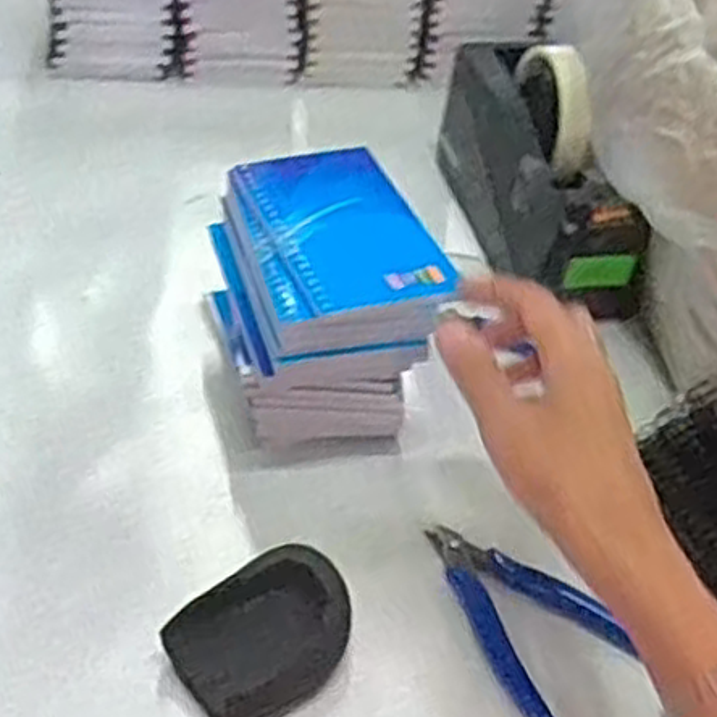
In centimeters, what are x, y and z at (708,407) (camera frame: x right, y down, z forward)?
(18.0, 2.6, 53.6)

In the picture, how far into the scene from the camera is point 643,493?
39.8 centimetres

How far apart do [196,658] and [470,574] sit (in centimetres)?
14.4

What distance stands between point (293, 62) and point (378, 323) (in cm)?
38.9

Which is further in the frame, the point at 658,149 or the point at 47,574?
the point at 658,149

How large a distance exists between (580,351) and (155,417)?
0.249 meters

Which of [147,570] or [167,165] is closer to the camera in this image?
[147,570]

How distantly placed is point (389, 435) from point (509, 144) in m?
0.221

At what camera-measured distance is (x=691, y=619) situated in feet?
1.234

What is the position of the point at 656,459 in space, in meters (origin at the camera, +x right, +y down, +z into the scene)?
(0.155, 0.053, 0.537)

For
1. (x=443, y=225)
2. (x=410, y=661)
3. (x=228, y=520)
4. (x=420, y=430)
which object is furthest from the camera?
(x=443, y=225)

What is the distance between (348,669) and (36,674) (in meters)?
0.142

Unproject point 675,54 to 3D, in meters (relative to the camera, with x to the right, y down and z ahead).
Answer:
(0.167, -0.159, 0.567)

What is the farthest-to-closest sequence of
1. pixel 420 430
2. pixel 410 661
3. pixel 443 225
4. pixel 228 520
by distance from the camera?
1. pixel 443 225
2. pixel 420 430
3. pixel 228 520
4. pixel 410 661

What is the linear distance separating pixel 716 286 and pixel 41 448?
373 mm

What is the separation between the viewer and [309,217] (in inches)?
20.93

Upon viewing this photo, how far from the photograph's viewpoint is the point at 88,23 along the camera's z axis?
772 millimetres

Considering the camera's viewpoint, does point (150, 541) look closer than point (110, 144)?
Yes

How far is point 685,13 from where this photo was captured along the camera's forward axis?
0.593 metres

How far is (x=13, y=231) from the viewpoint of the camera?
66.2 centimetres

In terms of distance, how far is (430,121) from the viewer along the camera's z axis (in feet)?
2.562

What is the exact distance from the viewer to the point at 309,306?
49.0cm

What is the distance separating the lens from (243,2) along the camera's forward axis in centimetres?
77.1
